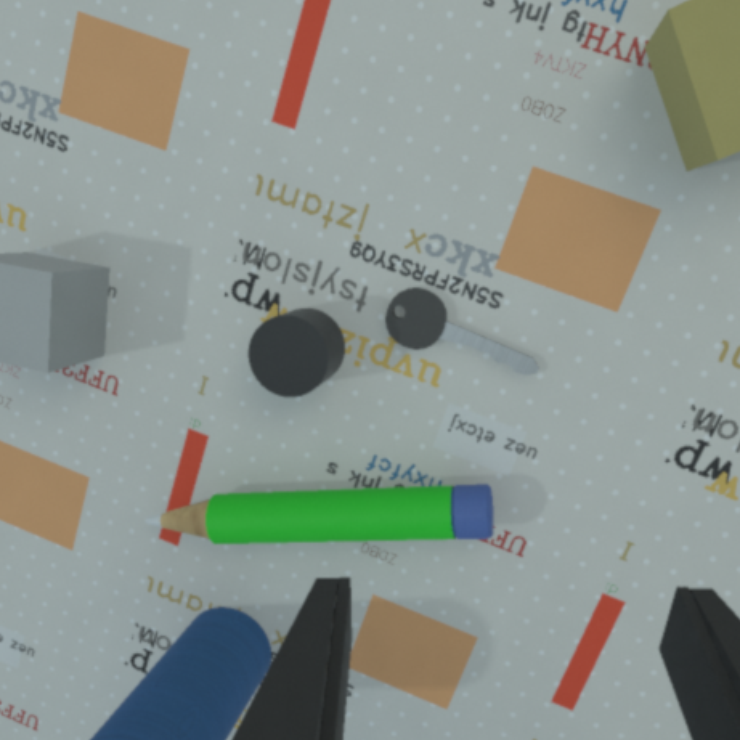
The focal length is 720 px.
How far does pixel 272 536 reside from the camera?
0.238m

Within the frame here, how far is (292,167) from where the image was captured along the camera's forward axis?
23.0cm

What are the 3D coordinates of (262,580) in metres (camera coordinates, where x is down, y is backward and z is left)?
(0.076, -0.260, 0.039)

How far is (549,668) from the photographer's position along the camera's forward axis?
243mm

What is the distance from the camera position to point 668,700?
23.6 centimetres

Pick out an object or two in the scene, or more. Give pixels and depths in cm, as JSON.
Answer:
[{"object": "cap", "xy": [296, 352], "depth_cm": 21.9}, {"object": "key", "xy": [435, 326], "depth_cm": 22.7}, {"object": "marker", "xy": [337, 516], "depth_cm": 23.1}, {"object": "cylinder", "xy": [166, 734], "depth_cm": 20.2}, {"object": "cube", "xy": [32, 310], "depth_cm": 22.4}]

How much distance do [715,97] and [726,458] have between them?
10.7 centimetres

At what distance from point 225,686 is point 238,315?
0.394 feet

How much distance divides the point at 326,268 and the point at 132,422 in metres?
0.091

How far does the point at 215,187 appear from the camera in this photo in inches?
9.32

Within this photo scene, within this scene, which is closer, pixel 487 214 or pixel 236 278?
pixel 487 214

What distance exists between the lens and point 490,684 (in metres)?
0.249

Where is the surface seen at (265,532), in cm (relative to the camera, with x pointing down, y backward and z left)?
(5.3, -23.7, 3.4)

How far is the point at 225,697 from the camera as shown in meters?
0.228

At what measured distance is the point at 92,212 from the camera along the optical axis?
24.7cm

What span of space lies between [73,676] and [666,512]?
0.765 feet
